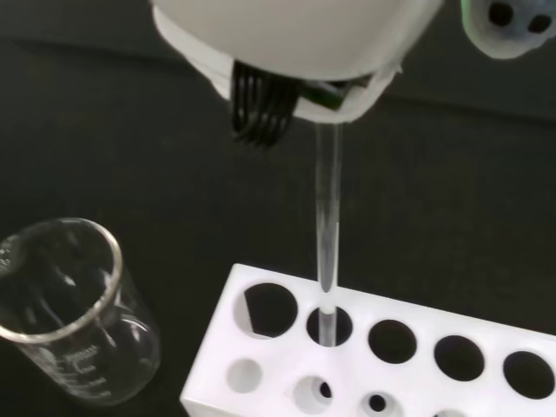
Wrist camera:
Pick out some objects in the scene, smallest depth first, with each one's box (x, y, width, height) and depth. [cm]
clear glass beaker: [0, 219, 160, 186]; 29.3 cm
white test tube rack: [181, 265, 375, 152]; 31.6 cm

